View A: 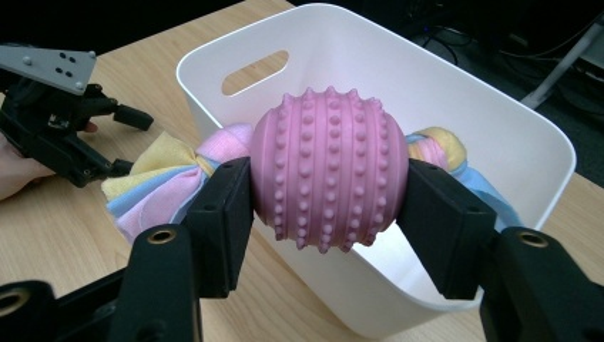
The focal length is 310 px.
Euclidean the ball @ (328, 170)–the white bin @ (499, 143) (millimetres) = 226
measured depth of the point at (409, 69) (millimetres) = 283
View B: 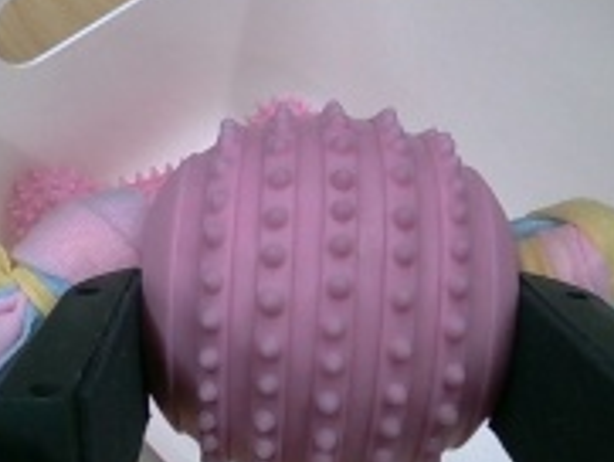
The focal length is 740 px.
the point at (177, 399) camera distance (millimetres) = 98
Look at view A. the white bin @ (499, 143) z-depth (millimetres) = 252
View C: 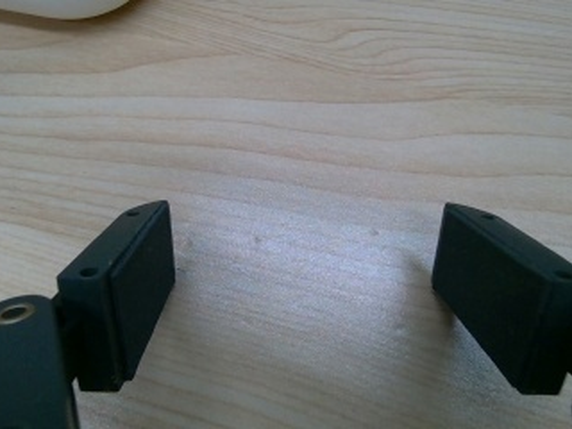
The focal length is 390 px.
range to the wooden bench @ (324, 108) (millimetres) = 132
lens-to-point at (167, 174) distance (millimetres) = 118
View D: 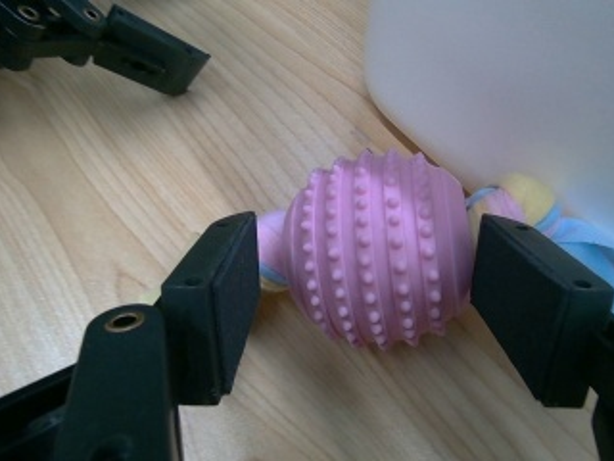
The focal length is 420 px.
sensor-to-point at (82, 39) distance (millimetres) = 145
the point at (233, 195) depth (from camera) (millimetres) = 167
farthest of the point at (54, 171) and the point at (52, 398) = point at (54, 171)
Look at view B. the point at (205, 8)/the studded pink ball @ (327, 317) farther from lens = point at (205, 8)
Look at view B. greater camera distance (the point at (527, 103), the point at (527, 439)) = point at (527, 103)
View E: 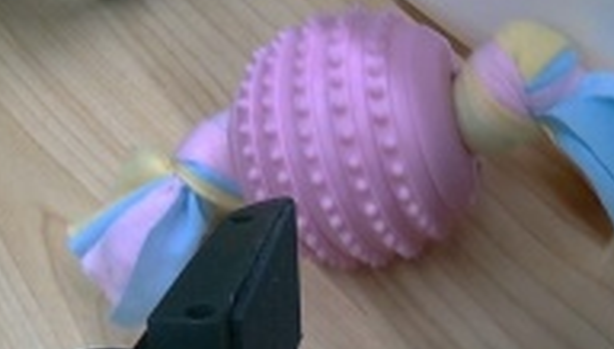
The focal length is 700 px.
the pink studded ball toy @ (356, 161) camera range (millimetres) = 135
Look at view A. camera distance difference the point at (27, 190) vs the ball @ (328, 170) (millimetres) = 246
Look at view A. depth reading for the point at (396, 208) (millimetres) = 96
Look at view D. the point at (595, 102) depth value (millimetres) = 101
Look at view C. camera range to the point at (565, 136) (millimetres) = 130
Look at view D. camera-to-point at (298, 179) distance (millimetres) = 170
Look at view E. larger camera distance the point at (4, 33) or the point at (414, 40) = point at (4, 33)
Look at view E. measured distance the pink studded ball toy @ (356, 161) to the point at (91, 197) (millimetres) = 93
